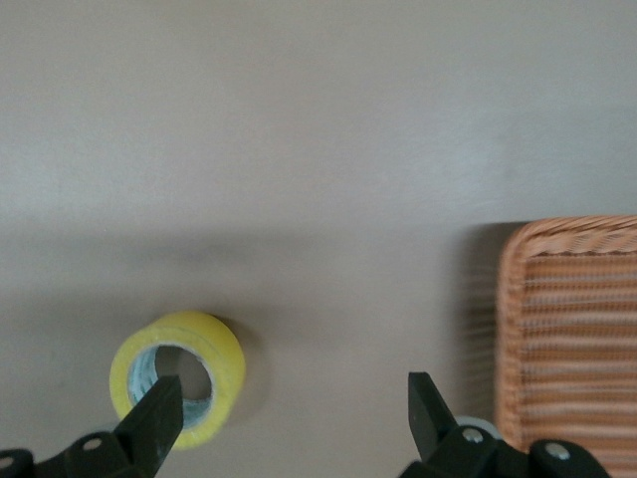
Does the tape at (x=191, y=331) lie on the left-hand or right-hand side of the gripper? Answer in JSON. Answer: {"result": "left"}
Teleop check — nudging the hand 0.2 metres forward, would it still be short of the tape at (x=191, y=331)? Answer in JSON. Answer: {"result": false}
